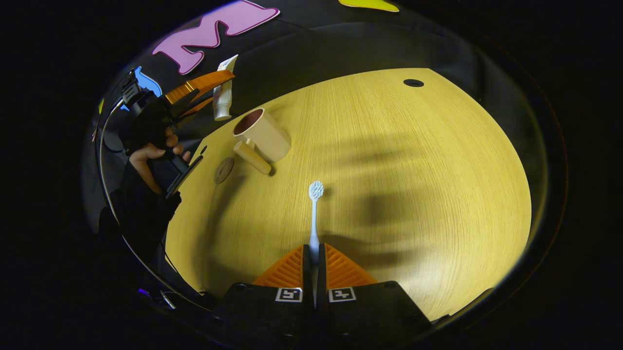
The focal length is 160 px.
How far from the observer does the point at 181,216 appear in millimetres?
431

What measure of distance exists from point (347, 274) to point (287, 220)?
0.535 ft

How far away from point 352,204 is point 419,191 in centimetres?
9.6

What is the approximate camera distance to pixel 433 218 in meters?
0.147

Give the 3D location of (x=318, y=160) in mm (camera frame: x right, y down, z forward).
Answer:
(10, -37, 269)

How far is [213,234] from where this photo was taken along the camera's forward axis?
30.2 cm

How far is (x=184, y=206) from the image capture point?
44.9 cm

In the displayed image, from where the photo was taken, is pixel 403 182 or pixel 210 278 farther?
pixel 210 278

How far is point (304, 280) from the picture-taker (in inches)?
3.23

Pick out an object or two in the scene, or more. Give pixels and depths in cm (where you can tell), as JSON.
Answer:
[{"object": "round coaster", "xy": [223, 170], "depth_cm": 40.2}, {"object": "cup", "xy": [263, 133], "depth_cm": 25.7}, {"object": "toothbrush", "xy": [314, 214]}, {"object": "bench", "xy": [413, 170], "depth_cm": 18.8}, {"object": "toothpaste", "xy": [223, 92]}]

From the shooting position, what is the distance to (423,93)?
23.2cm

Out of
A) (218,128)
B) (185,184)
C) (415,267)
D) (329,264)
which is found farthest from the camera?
(218,128)

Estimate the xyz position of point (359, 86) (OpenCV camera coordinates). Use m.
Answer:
(0.125, -0.277, 0.327)

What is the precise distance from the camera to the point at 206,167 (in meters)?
0.482

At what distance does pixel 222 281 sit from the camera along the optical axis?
228 millimetres

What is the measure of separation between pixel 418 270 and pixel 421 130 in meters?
0.241

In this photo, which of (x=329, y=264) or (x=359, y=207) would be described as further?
(x=359, y=207)

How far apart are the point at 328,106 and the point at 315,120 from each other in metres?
0.059
